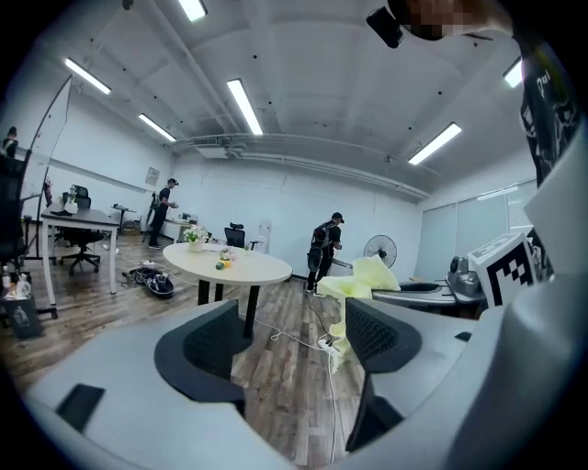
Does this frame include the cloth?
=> Yep.
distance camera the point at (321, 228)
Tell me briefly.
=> Approximately 2.69 m.
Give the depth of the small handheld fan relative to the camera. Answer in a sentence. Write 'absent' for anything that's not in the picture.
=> absent
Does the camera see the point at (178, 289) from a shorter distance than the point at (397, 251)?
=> Yep.
